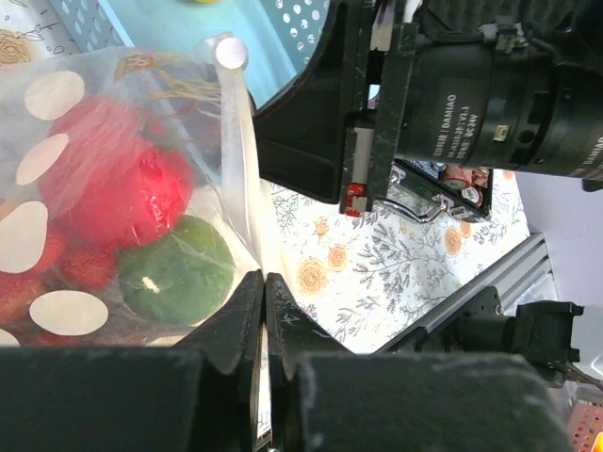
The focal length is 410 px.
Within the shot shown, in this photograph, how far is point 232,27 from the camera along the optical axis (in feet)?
1.25

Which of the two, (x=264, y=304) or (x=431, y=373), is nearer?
(x=431, y=373)

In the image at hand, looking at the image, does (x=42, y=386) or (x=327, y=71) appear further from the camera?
(x=327, y=71)

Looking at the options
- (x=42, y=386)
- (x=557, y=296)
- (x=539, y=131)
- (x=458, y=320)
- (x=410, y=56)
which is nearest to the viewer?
(x=42, y=386)

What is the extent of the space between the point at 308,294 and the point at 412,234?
0.18m

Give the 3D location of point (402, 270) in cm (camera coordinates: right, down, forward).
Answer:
(12.2, 5.4, 50.3)

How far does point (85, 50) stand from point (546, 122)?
0.29 metres

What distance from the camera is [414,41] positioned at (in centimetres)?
15.1

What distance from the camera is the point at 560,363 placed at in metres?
0.43

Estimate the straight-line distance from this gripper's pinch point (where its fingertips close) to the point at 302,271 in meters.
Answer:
0.26

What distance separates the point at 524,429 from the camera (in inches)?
1.23

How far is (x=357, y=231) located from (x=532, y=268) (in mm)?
427

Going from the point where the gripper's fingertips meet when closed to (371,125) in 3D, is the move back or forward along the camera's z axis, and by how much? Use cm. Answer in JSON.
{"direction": "forward", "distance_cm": 3.3}

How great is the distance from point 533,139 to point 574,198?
640mm

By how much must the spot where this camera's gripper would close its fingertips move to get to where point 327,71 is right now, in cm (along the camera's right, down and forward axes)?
(2.5, -9.0, 3.5)

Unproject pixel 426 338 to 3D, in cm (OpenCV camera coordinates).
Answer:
(15.1, 13.8, 50.5)

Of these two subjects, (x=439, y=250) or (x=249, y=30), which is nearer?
(x=249, y=30)

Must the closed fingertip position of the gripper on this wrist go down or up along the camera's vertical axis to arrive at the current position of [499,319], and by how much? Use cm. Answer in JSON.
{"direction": "down", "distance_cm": 9.6}

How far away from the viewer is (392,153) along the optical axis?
180 mm

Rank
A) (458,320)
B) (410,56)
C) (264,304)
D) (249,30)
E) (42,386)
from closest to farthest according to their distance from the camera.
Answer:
(42,386), (264,304), (410,56), (249,30), (458,320)

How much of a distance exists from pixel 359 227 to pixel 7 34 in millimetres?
359

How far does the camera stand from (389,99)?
165 mm

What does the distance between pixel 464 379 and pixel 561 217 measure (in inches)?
32.34

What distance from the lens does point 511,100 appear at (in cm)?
16.9

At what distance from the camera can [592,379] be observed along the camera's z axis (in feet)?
1.41

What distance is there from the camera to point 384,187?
0.631ft

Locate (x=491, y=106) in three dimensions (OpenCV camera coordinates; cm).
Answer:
(7.7, -4.9, 17.1)
